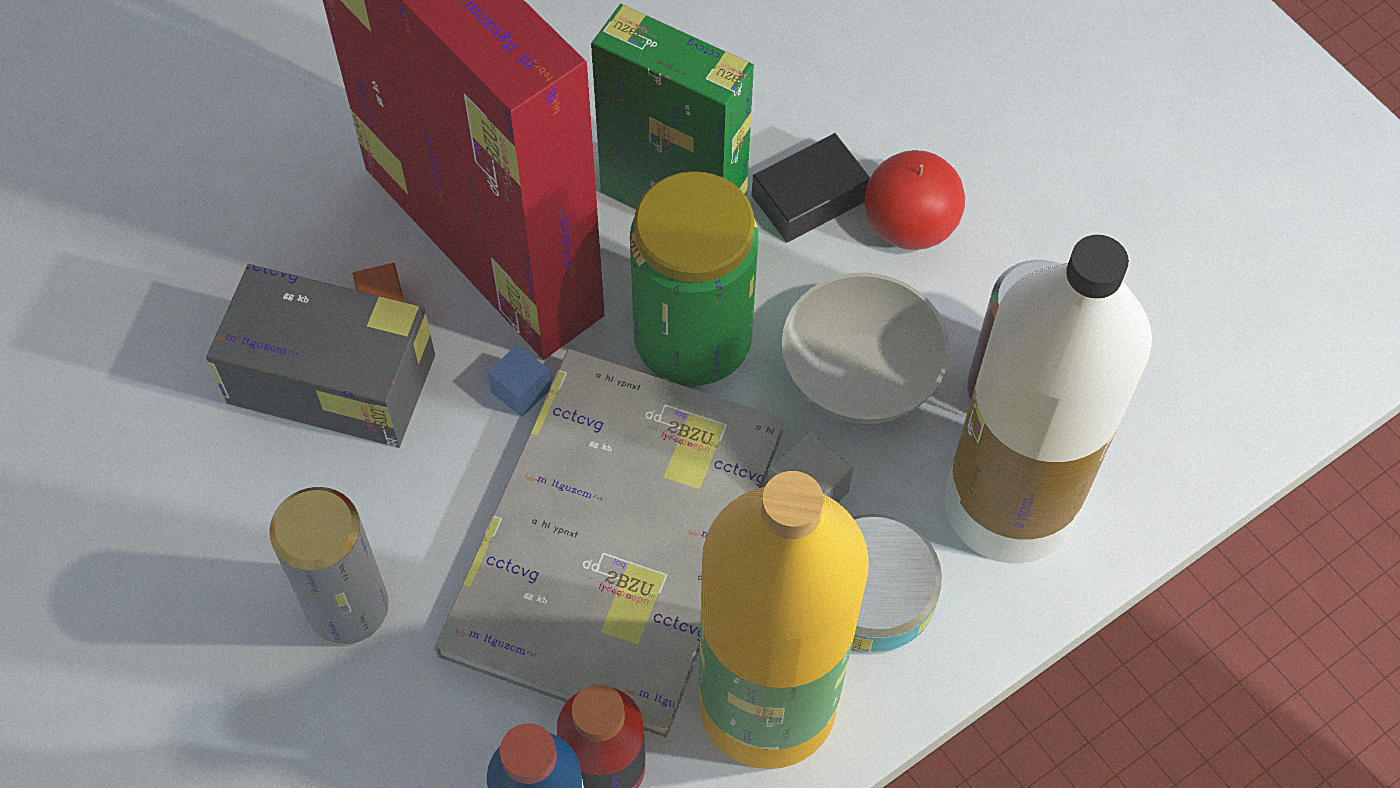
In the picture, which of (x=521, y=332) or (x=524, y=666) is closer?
(x=524, y=666)

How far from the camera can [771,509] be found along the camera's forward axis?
0.94 m

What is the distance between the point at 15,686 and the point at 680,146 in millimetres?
553

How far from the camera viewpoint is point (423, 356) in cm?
130.5

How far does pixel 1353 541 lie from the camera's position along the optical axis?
2104mm

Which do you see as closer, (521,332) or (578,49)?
(521,332)

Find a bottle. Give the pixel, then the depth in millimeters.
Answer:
(605, 737), 1105 millimeters

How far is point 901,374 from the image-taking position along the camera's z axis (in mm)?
1327

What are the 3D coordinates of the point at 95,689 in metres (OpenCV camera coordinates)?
(-0.383, 0.187, 1.223)

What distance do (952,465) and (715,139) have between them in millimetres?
263

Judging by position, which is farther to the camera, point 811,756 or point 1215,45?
point 1215,45

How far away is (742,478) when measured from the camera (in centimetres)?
127.4

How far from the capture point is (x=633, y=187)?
136.8cm

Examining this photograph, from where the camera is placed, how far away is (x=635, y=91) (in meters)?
1.26

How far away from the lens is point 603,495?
1.27 m

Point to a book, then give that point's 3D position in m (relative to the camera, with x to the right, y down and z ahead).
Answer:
(607, 538), at (-0.060, 0.094, 1.253)

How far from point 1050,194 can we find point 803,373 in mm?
243

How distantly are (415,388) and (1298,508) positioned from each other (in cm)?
118.7

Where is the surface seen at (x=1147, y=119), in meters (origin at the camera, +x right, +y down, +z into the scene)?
(0.333, -0.204, 1.434)
